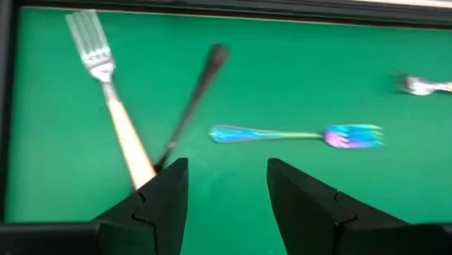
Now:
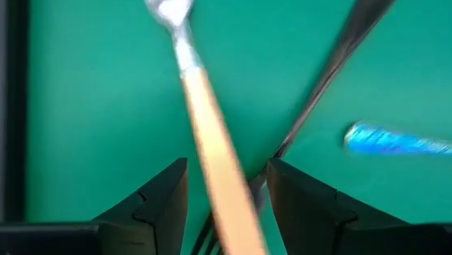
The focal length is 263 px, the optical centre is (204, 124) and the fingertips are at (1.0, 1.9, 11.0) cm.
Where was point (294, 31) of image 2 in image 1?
[174, 79]
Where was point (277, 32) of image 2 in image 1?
[164, 80]
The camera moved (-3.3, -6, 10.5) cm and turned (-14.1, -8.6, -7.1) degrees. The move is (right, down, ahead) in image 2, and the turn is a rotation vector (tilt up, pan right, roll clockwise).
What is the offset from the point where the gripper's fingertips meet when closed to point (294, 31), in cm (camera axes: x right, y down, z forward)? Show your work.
Match in image 1: (174, 79)
Lens distortion: small
With the camera's turn undone = (174, 79) rotated by (14.1, 8.6, 7.1) degrees = (223, 7)
Shift in x = 223 − 294 = -71 px
Pixels from centre = 223 − 204 = 19 px
Depth = (focal length × move right − pixels from centre × move ahead) / shift = (263 × (-3.3) − 19 × 10.5) / (-71) = (-867.9 − 199.5) / (-71) = -1067.4 / (-71) = 15.0 cm
Right of the camera = (x − centre x) × depth / focal length = (294 − 204) × 15.0 / 263 = 5.1 cm
Down from the camera = (y − centre y) × depth / focal length = (31 − 124) × 15.0 / 263 = -5.3 cm
Offset = (right, down, depth) − fingertips = (5.1, -5.3, 15.0) − (1.0, 1.9, 11.0) = (4.1, -7.2, 4.0) cm
Between the fingers? no
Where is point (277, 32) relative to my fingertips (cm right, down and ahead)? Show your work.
Match in image 1: (164, 80)
Lens distortion: small
With the camera's turn undone = (164, 80) rotated by (14.1, 8.6, 7.1) degrees = (213, 7)
Shift in x = 213 − 277 = -64 px
Pixels from centre = 213 − 204 = 9 px
Depth = (focal length × move right − pixels from centre × move ahead) / shift = (263 × (-3.3) − 9 × 10.5) / (-64) = (-867.9 − 94.5) / (-64) = -962.4 / (-64) = 15.0 cm
Right of the camera = (x − centre x) × depth / focal length = (277 − 204) × 15.0 / 263 = 4.2 cm
Down from the camera = (y − centre y) × depth / focal length = (32 − 124) × 15.0 / 263 = -5.2 cm
Offset = (right, down, depth) − fingertips = (4.2, -5.2, 15.0) − (1.0, 1.9, 11.0) = (3.2, -7.1, 4.0) cm
Between the fingers? no
